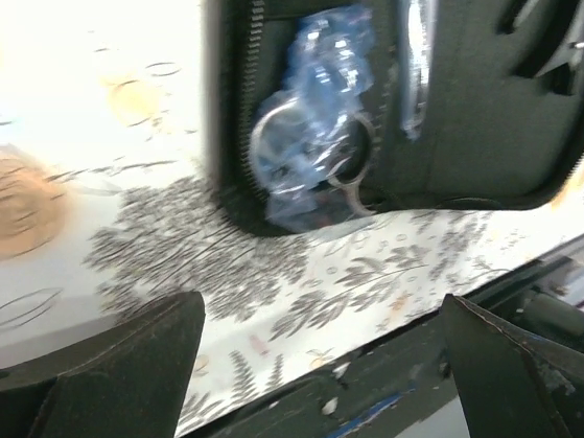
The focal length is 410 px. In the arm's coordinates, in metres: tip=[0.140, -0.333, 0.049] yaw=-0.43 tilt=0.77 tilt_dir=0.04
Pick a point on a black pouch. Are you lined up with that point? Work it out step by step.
Black pouch: at (505, 136)
Going straight down, the gripper lands at: (274, 268)
Gap right in the picture ≈ 0.120 m
Gap up in the picture ≈ 0.038 m
Picture right, in the arm's axes = (cos(yaw), sin(yaw)) = (cos(-0.43), sin(-0.43)) = (0.909, -0.417)
Picture up, in the arm's axes = (-sin(yaw), cos(yaw)) = (0.417, 0.909)
Move = gap right × picture right + gap up × picture up = 0.120 × (0.909, -0.417) + 0.038 × (0.417, 0.909) = (0.125, -0.015) m
Target = tip + move = (0.140, -0.333) + (0.125, -0.015) = (0.265, -0.348) m
Distance to move = √(0.125² + (-0.015)²) = 0.126 m
Lined up (within 0.02 m)? 0.126 ≥ 0.02, so no
